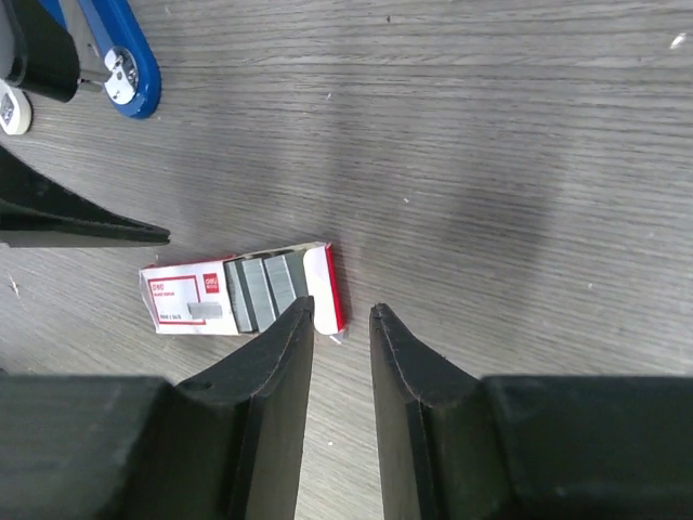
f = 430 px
- distance from camera to the spot at 234,274: 21 centimeters.
- the spot at 596,213 vs the spot at 206,93 nearer: The spot at 596,213.
- the spot at 397,339 camera range: 10 centimeters.
- 3D distance between the spot at 649,276 and the spot at 234,274: 17 centimeters.
- the spot at 649,276 observed depth: 13 centimeters.
- dist the spot at 397,339 to the spot at 635,452: 8 centimeters.
